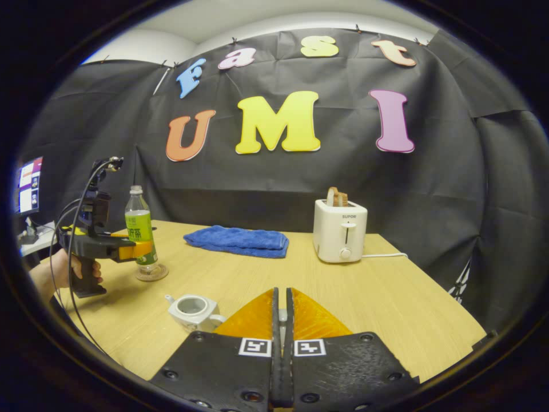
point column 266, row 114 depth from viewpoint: 68.9cm
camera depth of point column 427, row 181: 49.8cm
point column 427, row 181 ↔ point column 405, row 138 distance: 20.5cm
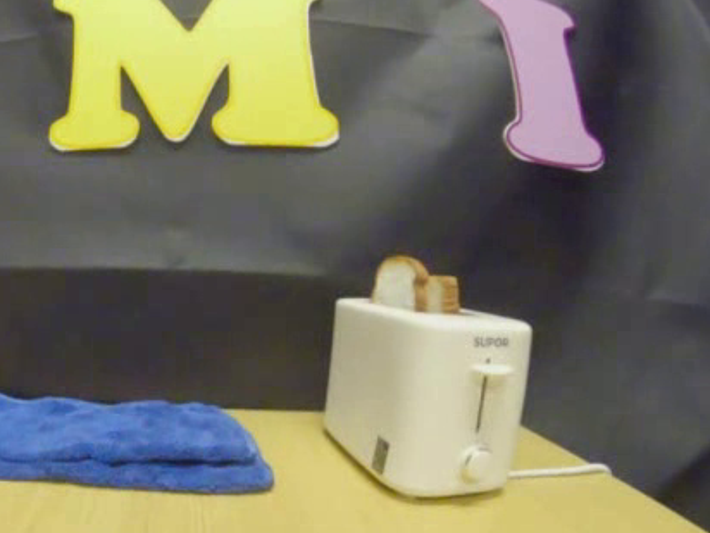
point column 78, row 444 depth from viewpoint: 40.6cm
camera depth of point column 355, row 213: 66.6cm
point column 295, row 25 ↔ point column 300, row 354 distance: 48.9cm
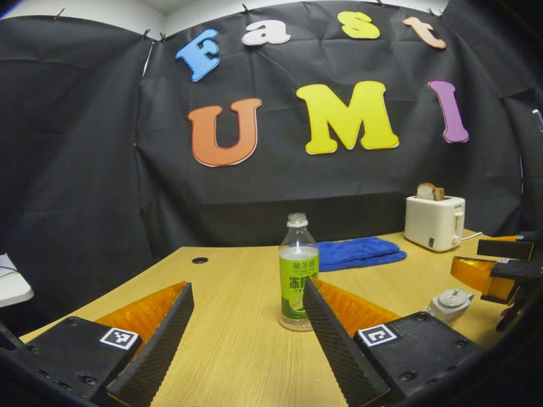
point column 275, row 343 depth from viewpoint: 25.4cm
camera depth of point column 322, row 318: 10.5cm
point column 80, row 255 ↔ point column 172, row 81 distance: 94.0cm
